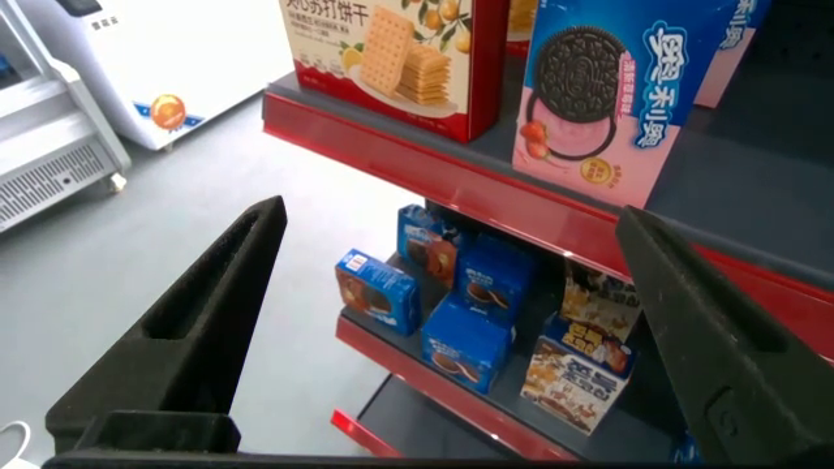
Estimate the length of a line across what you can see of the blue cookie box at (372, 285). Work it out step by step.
Actual size ≈ 14.8 cm
Opposite edges: (336, 265), (420, 313)
Apparent size = sqrt((420 - 336)^2 + (313 - 265)^2) = 97 px
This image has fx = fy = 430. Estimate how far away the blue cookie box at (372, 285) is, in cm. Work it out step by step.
Distance from the camera = focal length * actual size / apparent size = 430 * 14.8 / 97 = 65.6 cm
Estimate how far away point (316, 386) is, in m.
1.138
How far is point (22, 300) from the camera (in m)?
1.324
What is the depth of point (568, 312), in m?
0.637
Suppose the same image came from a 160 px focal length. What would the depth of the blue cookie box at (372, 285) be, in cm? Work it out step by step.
Distance from the camera = focal length * actual size / apparent size = 160 * 14.8 / 97 = 24.4 cm
